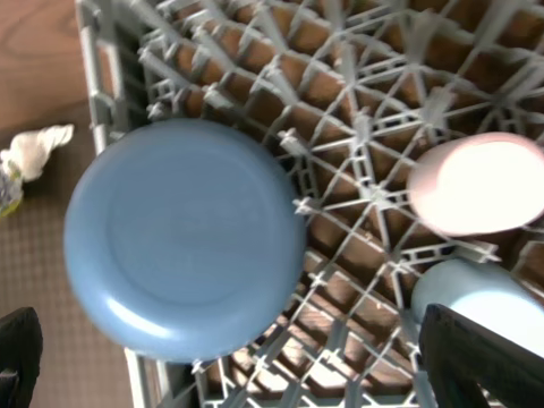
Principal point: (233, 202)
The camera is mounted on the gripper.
Operator: State the position of the pink cup relative to the fingertips of the gripper as x, y, z values in millimetres, with the camera axes being x right, y up, z backward.
Robot: (146, 48, -118)
